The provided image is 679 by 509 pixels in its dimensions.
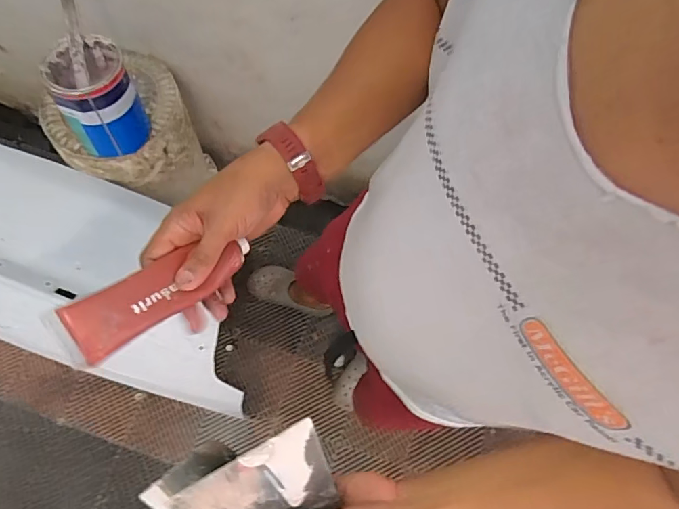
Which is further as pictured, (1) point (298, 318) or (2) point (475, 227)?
(1) point (298, 318)

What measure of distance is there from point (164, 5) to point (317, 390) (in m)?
1.10

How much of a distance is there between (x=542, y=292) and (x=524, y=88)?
11.0 centimetres

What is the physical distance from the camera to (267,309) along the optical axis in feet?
4.87

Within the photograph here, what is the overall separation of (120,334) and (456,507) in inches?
12.79

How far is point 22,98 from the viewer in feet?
5.19

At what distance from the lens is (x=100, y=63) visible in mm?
985

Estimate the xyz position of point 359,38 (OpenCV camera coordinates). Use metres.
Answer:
(0.016, -0.186, 0.409)

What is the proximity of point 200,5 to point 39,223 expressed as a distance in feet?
2.07

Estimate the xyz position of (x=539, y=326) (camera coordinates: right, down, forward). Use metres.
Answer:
(0.114, 0.041, 0.277)

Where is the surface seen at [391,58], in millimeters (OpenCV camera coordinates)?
(44, -167, 406)

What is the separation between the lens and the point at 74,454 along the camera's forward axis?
1327 mm

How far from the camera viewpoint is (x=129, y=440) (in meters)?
1.35

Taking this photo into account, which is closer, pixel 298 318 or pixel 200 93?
pixel 200 93

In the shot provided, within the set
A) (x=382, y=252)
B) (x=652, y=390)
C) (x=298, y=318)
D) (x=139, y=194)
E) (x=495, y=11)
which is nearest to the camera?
(x=652, y=390)

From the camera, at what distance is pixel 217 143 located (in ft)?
5.07

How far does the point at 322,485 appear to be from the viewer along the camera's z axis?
1.439 ft

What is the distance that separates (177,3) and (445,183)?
0.92 m

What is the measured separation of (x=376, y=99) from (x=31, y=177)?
1.05 metres

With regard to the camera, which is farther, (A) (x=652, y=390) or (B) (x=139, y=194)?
(B) (x=139, y=194)

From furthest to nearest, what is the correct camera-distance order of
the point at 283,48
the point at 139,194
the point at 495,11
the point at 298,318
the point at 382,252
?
the point at 298,318 → the point at 139,194 → the point at 283,48 → the point at 382,252 → the point at 495,11

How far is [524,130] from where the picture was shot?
25.1cm

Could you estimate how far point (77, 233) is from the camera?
3.567ft
